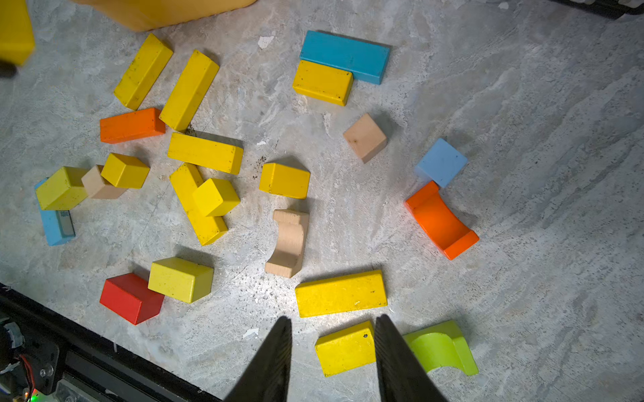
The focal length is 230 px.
tool tip to the bare wooden block located at (365, 137) - 16 cm
tool tip to the short yellow brick located at (182, 279) - 22 cm
tool tip to the longer yellow brick located at (352, 292) - 14 cm
